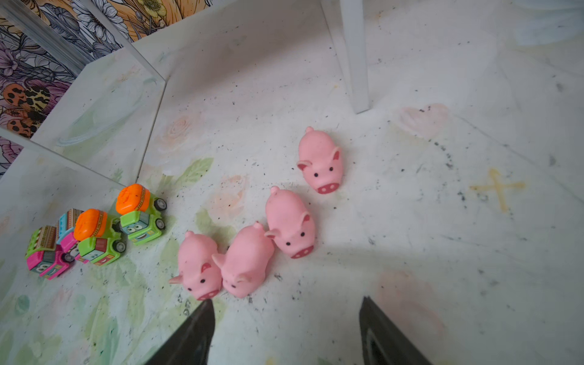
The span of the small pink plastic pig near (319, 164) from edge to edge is 3.2 centimetres.
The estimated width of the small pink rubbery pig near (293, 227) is 3.2 centimetres.
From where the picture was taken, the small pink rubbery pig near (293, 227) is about 13.4 centimetres away.
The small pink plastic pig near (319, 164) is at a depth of 14.7 centimetres.
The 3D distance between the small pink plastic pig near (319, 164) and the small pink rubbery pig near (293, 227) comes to 4.7 centimetres.
